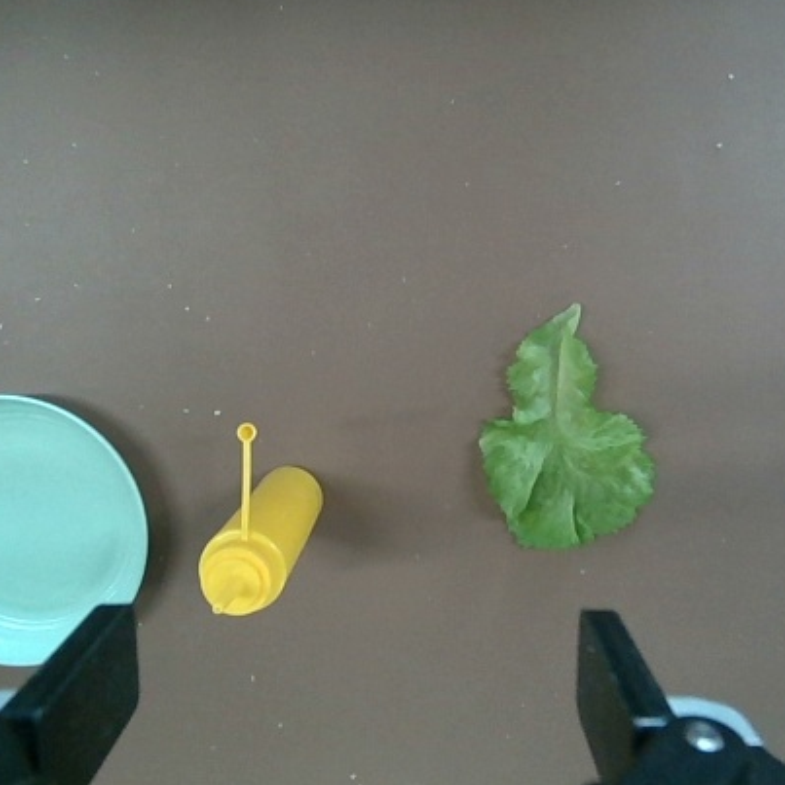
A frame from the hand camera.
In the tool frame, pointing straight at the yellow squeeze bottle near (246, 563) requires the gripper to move down.
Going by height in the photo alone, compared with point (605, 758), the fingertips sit higher.
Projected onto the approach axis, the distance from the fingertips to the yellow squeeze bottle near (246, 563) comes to 22.3 centimeters.
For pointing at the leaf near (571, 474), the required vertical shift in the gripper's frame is down.
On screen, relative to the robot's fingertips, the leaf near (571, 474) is higher.
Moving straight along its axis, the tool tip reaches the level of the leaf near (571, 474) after 35.8 centimeters.
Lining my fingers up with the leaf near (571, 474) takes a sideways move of 12.4 centimeters to the right.
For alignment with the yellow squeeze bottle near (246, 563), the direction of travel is left.
